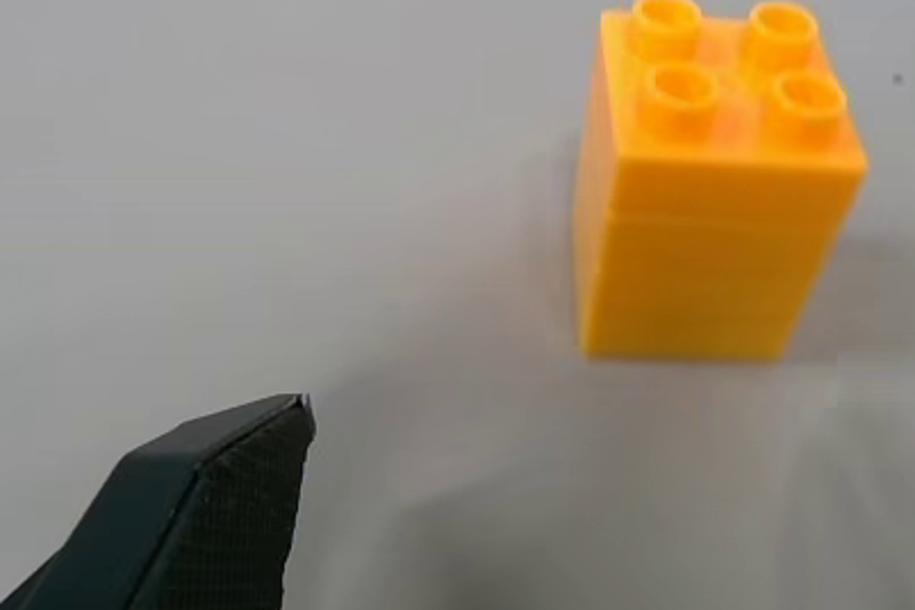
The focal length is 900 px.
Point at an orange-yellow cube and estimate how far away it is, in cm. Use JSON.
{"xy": [718, 180], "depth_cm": 11.3}
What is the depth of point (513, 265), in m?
0.150
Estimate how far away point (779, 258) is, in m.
0.124
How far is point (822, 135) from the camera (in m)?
0.112
